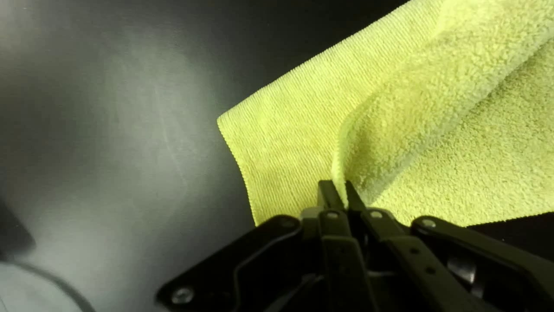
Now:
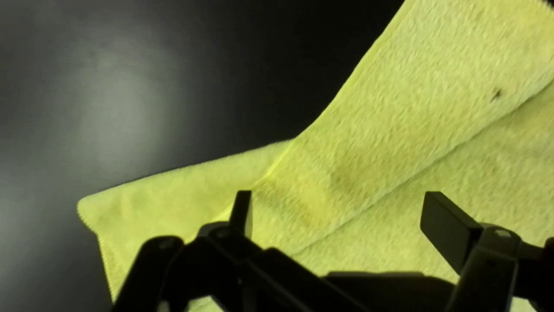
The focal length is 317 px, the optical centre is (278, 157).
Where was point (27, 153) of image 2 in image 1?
[156, 107]
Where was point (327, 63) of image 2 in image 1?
out of view
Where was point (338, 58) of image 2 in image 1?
out of view
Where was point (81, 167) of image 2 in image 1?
[211, 103]
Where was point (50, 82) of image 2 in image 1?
[162, 23]
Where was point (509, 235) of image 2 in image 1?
on the gripper
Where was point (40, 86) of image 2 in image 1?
[153, 31]
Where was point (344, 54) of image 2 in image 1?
out of view
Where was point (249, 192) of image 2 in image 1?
on the gripper
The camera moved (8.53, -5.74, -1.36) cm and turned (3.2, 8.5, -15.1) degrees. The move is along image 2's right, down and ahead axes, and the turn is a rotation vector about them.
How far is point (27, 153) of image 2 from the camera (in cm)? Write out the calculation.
Same point in image 1: (156, 107)
Lens distortion: small
Corrected for the turn = (156, 107) rotated by (-3.2, -8.5, 15.1) degrees = (117, 84)
Disparity in x = 117 - 27 = 90 px
Pixels from centre = 117 - 278 = -161 px
Depth = (focal length × move right - pixels from centre × move ahead) / disparity = (317 × 8.53 - (-161) × (-1.36)) / 90 = (2704.01 - 218.96) / 90 = 2485.05 / 90 = 27.6 cm
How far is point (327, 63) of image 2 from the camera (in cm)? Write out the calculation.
Same point in image 1: out of view, so can't triangulate
Depth ≈ 21.6 cm
